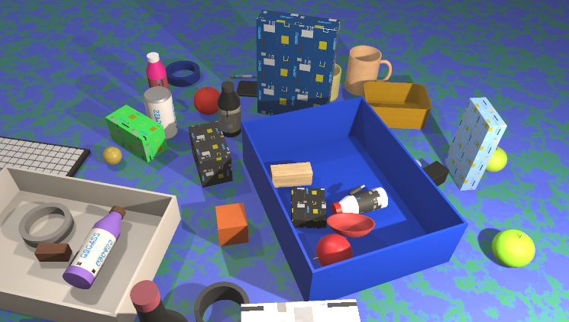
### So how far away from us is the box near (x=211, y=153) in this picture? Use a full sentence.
In camera coordinates, the box near (x=211, y=153) has a depth of 952 millimeters.

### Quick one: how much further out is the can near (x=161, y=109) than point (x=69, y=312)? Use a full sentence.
The depth offset of the can near (x=161, y=109) relative to point (x=69, y=312) is 315 millimeters.

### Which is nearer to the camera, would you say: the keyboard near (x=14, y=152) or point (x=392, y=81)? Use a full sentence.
Of the keyboard near (x=14, y=152) and point (x=392, y=81), the shallower in depth is the keyboard near (x=14, y=152).

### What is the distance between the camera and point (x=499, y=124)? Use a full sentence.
The distance from the camera to point (x=499, y=124) is 883 millimeters.

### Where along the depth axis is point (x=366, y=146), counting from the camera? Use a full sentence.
The depth at point (x=366, y=146) is 1086 millimeters.

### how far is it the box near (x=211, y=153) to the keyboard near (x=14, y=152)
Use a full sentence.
distance from the box near (x=211, y=153) to the keyboard near (x=14, y=152) is roughly 485 millimeters

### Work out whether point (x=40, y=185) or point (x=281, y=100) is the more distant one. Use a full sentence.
Of point (x=40, y=185) and point (x=281, y=100), the camera is farther from point (x=281, y=100).

